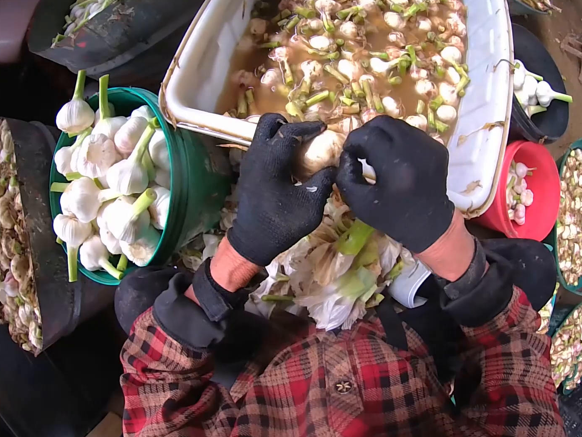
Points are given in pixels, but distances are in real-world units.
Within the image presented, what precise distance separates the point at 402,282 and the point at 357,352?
25.6 centimetres

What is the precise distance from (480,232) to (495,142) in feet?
1.124

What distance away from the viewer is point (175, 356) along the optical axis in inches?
8.27

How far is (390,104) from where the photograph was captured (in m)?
0.402

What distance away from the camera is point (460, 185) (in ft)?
1.120

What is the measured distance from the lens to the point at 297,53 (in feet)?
1.319

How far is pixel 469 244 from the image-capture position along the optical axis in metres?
0.199

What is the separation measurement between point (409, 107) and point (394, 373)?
0.425 meters

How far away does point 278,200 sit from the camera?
0.197 metres

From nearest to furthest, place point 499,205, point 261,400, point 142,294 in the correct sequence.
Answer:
1. point 261,400
2. point 142,294
3. point 499,205

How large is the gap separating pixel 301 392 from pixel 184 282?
0.166 meters

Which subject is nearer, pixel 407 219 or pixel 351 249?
pixel 407 219

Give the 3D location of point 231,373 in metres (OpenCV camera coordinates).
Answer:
(-0.092, 0.225, 0.321)

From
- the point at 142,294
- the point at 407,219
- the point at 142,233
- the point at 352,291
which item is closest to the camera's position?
the point at 407,219

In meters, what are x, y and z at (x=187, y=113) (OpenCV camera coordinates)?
(-0.138, -0.136, 0.299)

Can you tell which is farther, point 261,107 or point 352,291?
point 261,107

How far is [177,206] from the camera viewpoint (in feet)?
1.038

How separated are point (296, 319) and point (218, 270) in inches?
8.88

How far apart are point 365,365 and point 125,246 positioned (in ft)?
1.149

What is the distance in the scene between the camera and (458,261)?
19.4 cm

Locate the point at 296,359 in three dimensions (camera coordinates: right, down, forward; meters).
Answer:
(0.003, 0.155, 0.254)

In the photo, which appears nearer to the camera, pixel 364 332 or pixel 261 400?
pixel 261 400

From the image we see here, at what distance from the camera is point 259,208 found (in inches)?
7.84
